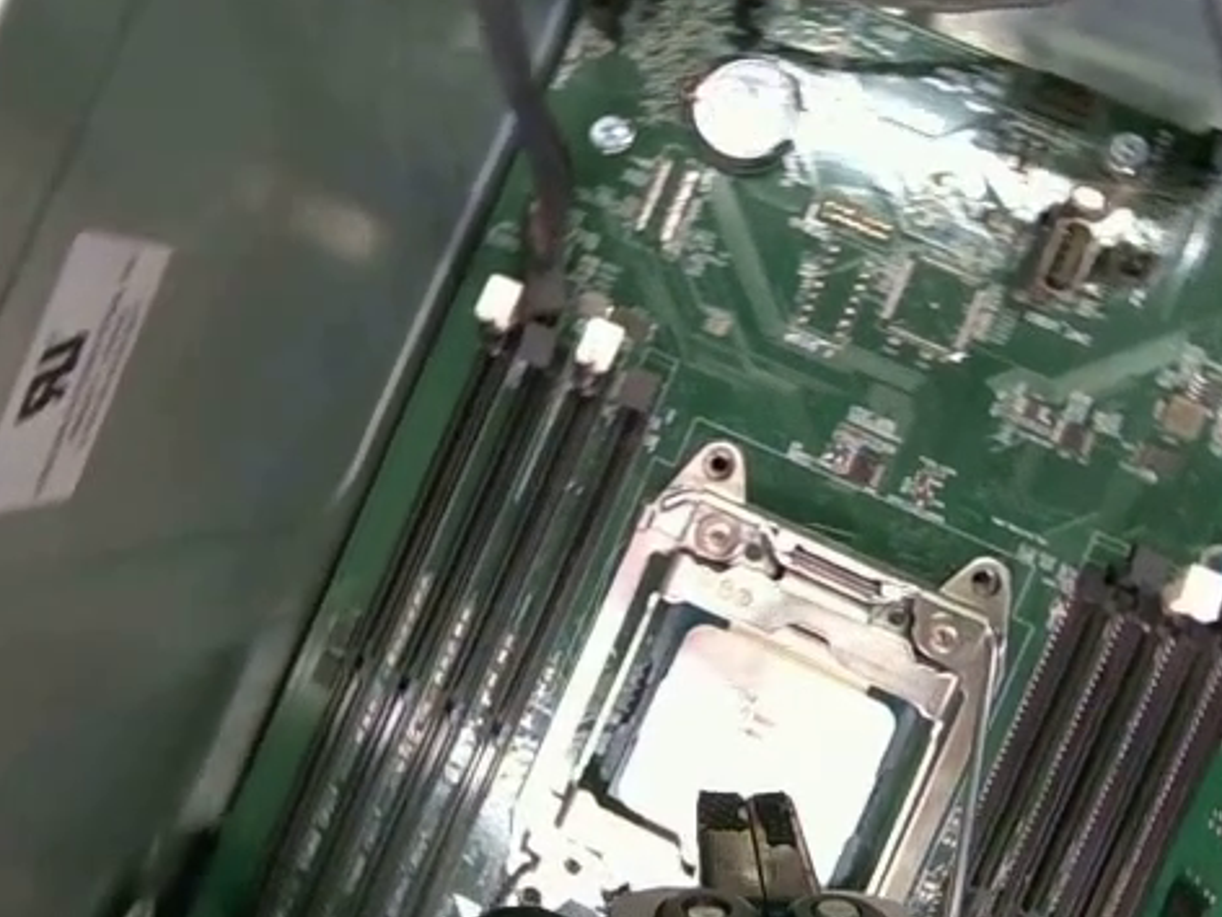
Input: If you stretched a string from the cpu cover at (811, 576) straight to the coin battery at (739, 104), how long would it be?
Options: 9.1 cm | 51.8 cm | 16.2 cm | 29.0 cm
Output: 9.1 cm
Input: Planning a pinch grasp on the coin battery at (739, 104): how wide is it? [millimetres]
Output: 21 mm
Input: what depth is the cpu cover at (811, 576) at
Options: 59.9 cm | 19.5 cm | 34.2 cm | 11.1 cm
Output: 19.5 cm
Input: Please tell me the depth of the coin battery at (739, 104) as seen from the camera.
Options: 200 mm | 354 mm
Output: 200 mm
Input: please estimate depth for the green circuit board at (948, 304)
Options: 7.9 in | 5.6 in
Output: 7.9 in
